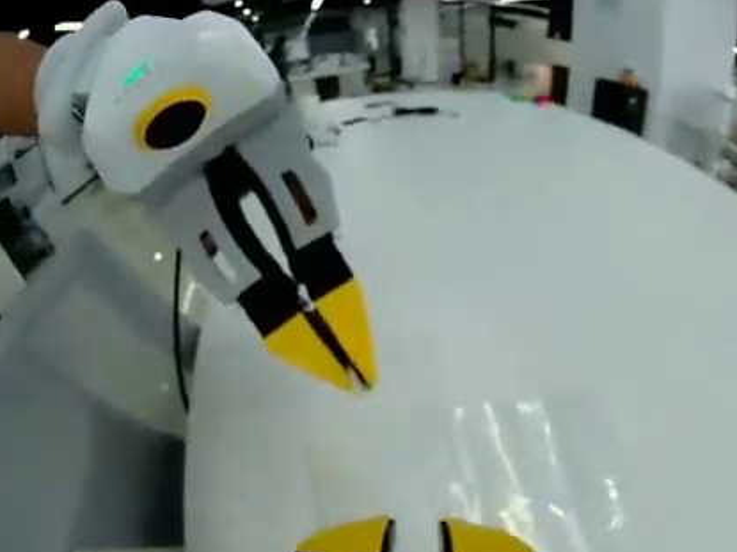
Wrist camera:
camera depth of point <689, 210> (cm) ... 51
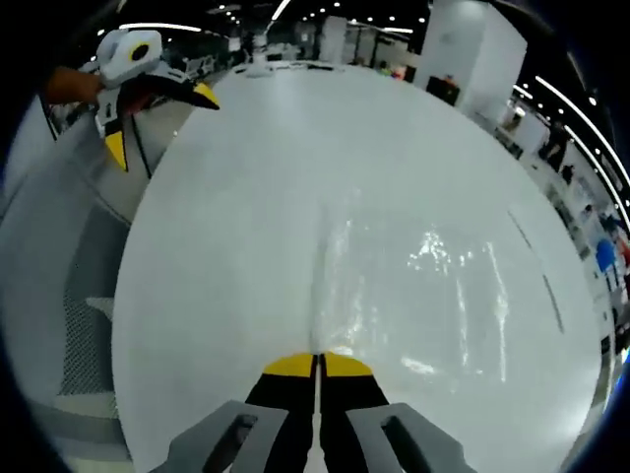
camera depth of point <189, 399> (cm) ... 10
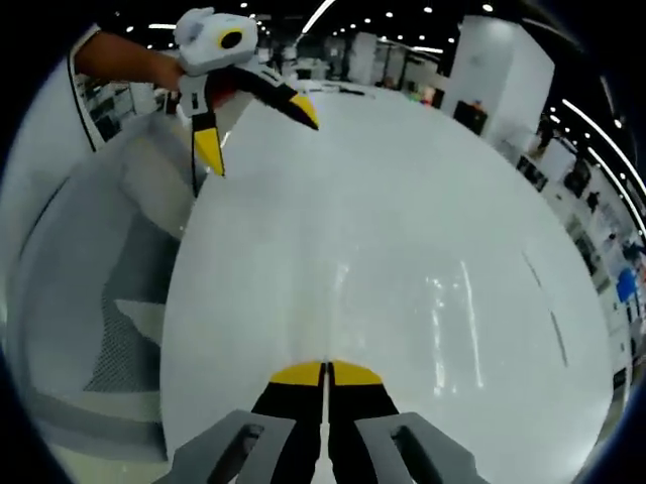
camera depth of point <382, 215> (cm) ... 28
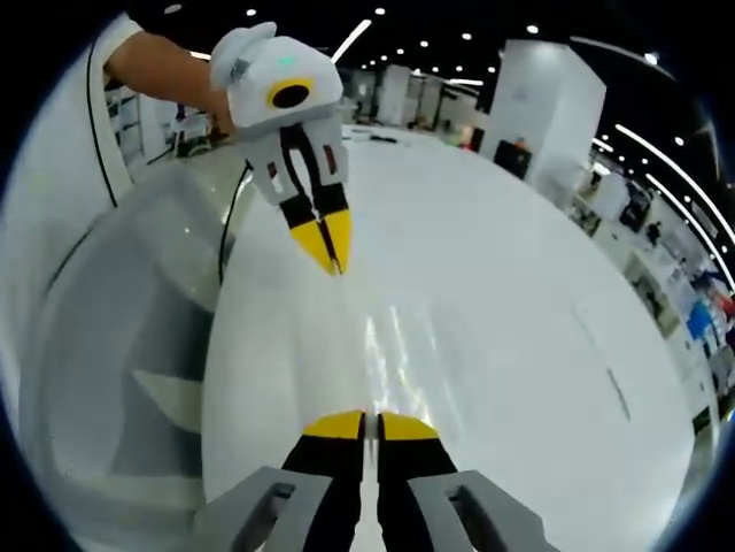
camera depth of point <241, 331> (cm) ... 24
